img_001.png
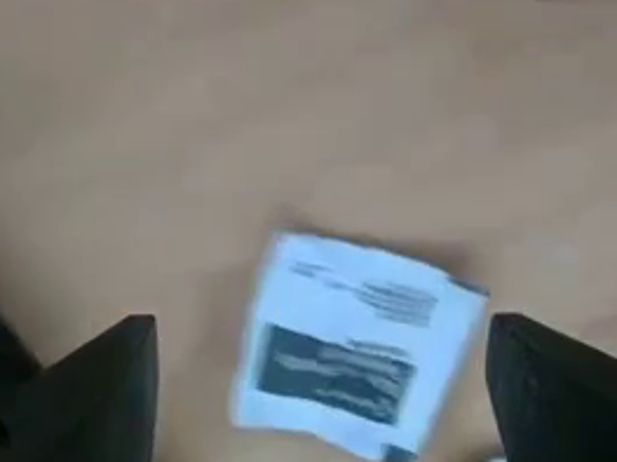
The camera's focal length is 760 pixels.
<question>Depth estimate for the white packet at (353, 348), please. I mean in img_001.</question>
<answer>0.177 m.</answer>
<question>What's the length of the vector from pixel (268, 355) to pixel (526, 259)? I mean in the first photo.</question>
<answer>0.062 m.</answer>
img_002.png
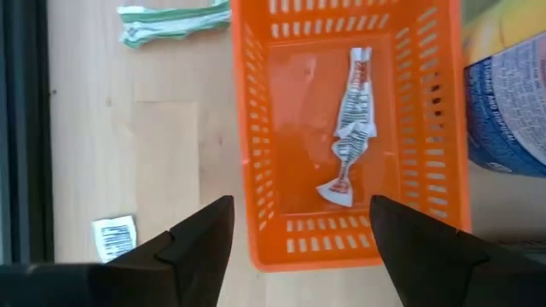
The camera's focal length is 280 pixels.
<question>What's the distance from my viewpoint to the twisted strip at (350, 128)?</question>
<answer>0.181 m.</answer>
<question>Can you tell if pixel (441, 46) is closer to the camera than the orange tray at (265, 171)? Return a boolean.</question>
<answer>True</answer>
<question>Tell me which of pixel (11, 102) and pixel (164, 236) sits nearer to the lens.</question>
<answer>Pixel (164, 236).</answer>
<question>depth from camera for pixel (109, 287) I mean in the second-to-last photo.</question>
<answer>0.178 m.</answer>
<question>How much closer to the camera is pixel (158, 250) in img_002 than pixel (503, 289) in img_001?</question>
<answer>0.104 m.</answer>
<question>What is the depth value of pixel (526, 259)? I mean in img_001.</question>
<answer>0.164 m.</answer>
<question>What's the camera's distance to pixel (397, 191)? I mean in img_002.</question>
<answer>0.187 m.</answer>
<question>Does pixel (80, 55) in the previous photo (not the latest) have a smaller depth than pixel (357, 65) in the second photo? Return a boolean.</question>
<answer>True</answer>
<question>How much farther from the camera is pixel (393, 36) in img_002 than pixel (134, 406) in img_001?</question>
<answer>0.091 m.</answer>
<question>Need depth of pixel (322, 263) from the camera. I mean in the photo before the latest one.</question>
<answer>0.167 m.</answer>
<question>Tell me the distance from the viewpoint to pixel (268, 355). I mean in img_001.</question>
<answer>0.180 m.</answer>
